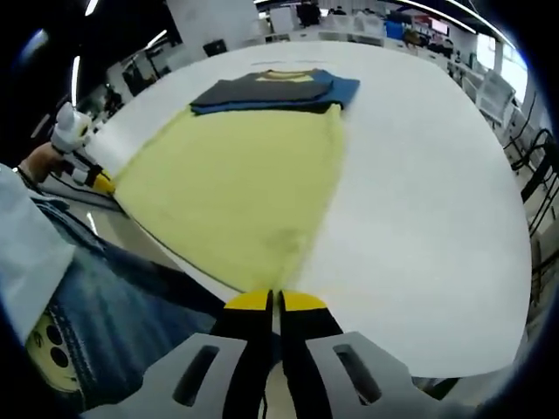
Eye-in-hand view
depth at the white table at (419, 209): 12.4 centimeters
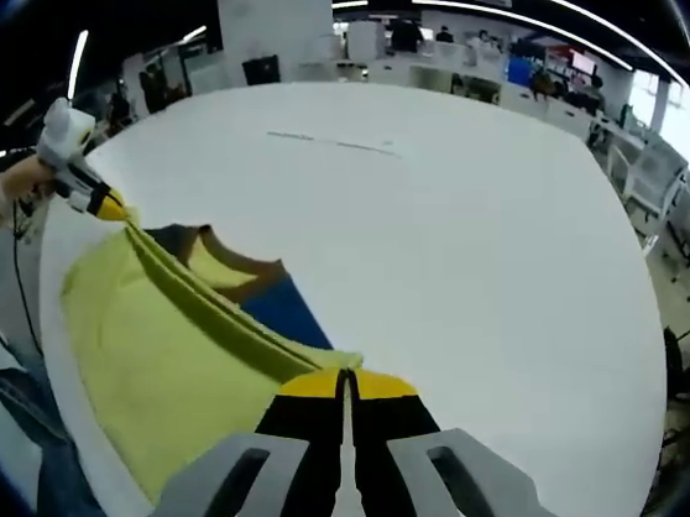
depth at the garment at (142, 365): 15.7 centimeters
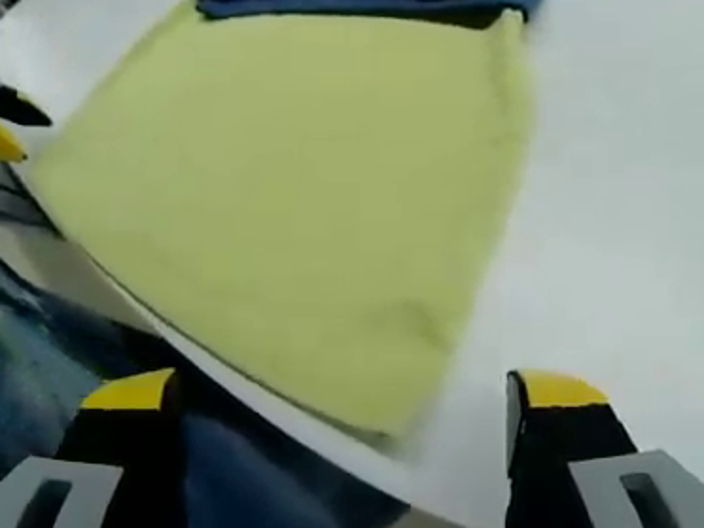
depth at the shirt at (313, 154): 20.1 centimeters
